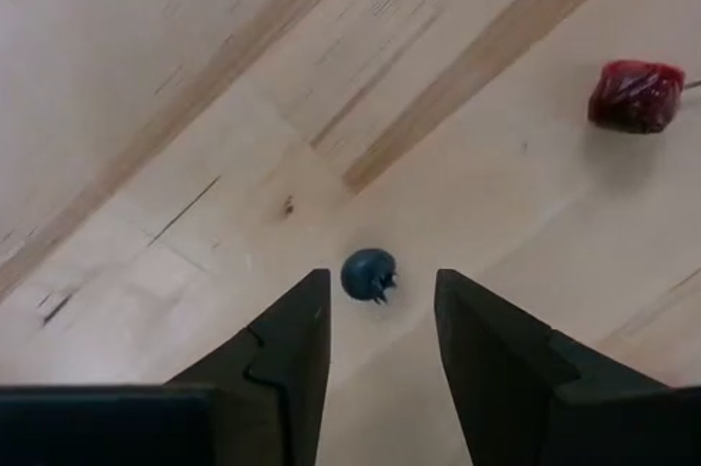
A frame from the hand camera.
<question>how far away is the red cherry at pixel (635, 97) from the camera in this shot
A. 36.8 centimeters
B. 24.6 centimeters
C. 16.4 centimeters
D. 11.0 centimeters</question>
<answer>D</answer>
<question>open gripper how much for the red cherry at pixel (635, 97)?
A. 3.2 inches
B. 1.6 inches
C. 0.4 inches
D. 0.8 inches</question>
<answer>D</answer>
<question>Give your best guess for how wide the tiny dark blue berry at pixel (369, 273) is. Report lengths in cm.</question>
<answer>1.5 centimeters</answer>
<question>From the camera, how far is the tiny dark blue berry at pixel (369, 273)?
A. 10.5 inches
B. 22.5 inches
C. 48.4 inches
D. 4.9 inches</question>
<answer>D</answer>
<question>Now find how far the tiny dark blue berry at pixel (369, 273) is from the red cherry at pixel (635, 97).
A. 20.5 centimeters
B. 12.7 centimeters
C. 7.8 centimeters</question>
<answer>C</answer>
